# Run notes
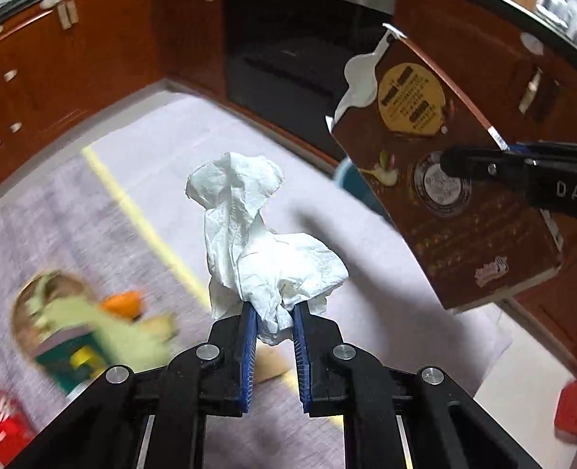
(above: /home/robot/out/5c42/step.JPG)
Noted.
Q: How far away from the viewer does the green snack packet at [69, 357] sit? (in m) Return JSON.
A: {"answer_m": 0.149}
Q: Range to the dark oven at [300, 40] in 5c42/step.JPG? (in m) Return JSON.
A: {"answer_m": 0.703}
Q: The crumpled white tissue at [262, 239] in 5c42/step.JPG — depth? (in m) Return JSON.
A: {"answer_m": 0.110}
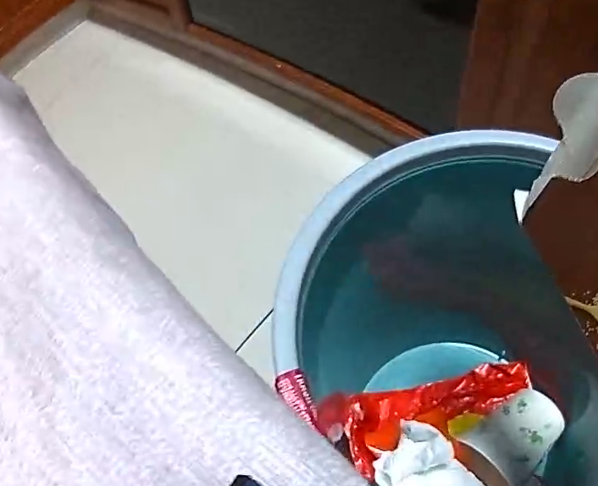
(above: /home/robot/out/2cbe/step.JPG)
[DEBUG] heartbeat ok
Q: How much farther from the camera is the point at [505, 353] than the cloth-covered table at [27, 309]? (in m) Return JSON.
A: {"answer_m": 0.249}
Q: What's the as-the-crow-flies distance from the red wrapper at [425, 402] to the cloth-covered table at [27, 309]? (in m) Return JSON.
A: {"answer_m": 0.336}
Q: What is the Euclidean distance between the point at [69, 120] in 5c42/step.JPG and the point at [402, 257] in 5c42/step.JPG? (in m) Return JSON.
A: {"answer_m": 1.459}
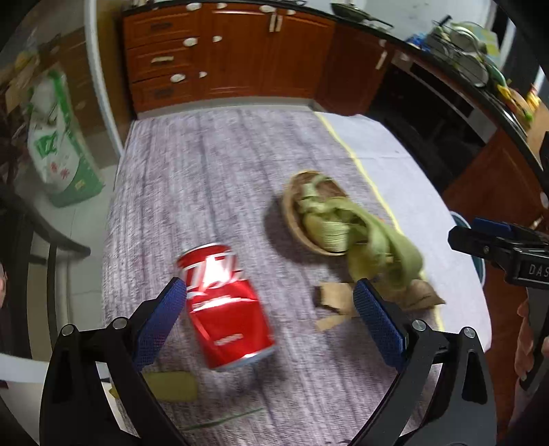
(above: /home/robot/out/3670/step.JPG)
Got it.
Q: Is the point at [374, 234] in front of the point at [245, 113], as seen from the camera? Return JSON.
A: {"answer": true}
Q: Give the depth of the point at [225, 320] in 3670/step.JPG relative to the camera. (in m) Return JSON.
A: {"answer_m": 0.134}
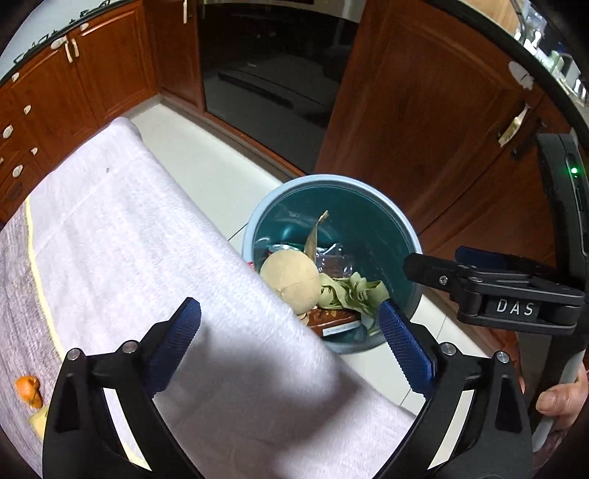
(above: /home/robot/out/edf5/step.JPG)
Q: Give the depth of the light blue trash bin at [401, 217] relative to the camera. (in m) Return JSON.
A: {"answer_m": 0.297}
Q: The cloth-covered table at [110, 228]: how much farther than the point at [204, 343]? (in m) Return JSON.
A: {"answer_m": 0.028}
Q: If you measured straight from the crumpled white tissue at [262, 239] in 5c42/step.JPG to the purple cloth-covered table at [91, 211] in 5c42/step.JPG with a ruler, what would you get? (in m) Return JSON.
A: {"answer_m": 0.309}
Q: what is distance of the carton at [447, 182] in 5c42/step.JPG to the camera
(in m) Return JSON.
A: {"answer_m": 0.165}
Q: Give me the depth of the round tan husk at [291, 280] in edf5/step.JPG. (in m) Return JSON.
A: {"answer_m": 0.313}
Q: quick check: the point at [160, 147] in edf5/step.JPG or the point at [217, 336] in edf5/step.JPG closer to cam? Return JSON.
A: {"answer": "point at [217, 336] in edf5/step.JPG"}
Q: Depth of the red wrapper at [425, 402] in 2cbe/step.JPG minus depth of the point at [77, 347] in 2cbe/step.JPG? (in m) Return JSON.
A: {"answer_m": 0.240}
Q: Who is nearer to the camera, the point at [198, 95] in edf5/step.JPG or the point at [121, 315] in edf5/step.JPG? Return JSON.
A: {"answer": "point at [121, 315] in edf5/step.JPG"}
